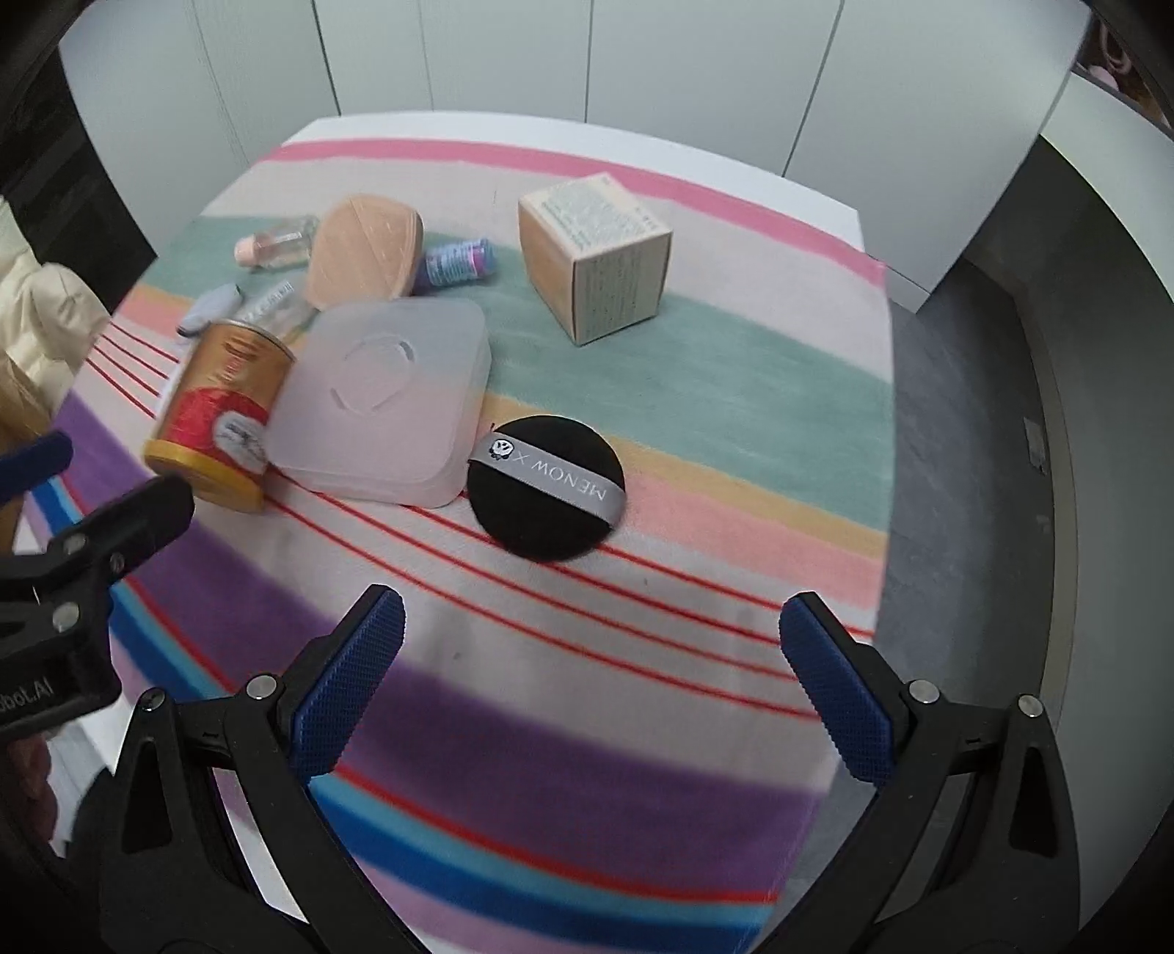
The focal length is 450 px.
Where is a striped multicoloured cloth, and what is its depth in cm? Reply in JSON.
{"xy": [588, 753], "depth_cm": 12.8}
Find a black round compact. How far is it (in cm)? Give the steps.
Pixel: (548, 494)
Opposite edges: (470, 499), (623, 477)
Span in pixels = √((623 − 470)² + (499 − 477)²) = 155 px
True span ≈ 5.3 cm
Depth = focal length × true span ÷ span in pixels = 450 × 5.3 ÷ 155 = 15.4 cm
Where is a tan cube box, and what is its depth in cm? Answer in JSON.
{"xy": [593, 246], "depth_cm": 14.7}
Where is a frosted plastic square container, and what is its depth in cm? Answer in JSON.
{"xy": [376, 412], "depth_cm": 14.7}
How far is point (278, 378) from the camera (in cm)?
14.6
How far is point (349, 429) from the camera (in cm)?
14.5
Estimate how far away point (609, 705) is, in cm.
13.5
